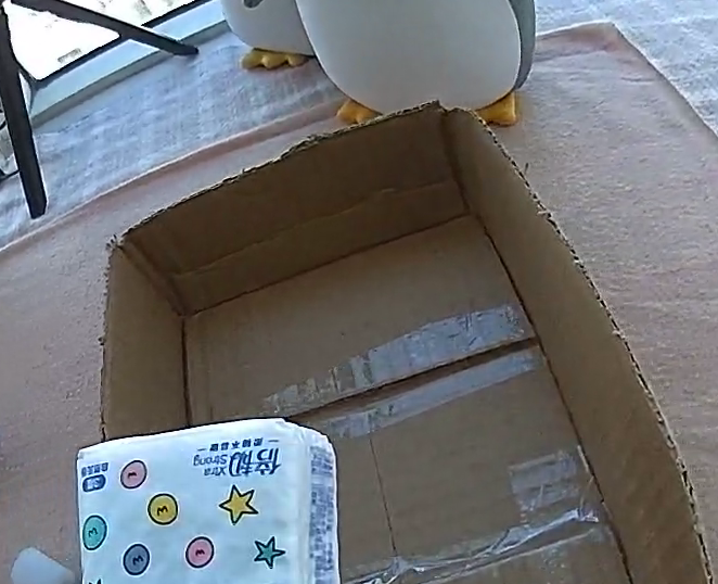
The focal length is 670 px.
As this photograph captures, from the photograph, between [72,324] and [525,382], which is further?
[72,324]

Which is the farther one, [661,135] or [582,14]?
[582,14]

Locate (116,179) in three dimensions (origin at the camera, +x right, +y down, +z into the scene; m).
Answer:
(-0.167, -0.085, 0.451)

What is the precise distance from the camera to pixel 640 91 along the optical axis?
348 millimetres

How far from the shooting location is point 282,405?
0.277 m

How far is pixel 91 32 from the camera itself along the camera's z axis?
553mm

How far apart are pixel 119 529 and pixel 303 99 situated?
36.6 centimetres

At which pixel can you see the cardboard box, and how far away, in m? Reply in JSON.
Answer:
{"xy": [620, 355], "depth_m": 0.186}

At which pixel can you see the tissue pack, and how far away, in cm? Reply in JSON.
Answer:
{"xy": [208, 561], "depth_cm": 10.7}

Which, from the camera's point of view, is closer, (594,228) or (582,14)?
(594,228)

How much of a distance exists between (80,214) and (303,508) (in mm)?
382

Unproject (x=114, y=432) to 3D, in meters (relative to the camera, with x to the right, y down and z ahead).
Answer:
(-0.088, 0.049, 0.225)

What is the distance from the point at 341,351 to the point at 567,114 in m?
0.188

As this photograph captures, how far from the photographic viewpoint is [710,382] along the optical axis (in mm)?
234

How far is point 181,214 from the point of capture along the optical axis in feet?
0.954

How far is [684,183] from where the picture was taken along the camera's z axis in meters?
0.298

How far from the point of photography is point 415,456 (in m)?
0.247

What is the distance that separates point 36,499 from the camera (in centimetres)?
29.2

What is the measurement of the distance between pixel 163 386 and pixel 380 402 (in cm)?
9.3
